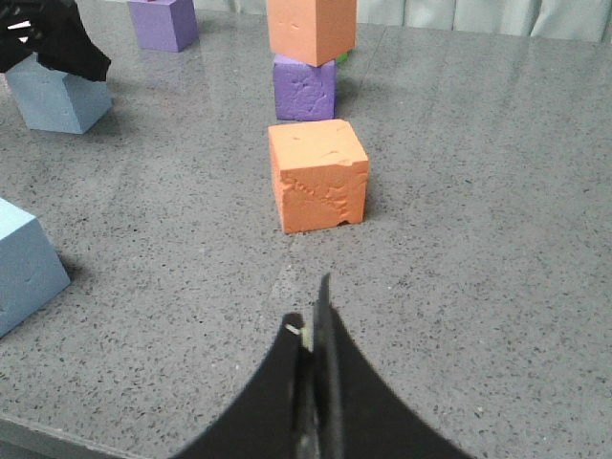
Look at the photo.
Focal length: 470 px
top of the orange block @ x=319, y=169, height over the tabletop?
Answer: It reaches 6.1 cm.
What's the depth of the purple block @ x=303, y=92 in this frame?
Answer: Around 46.3 cm.
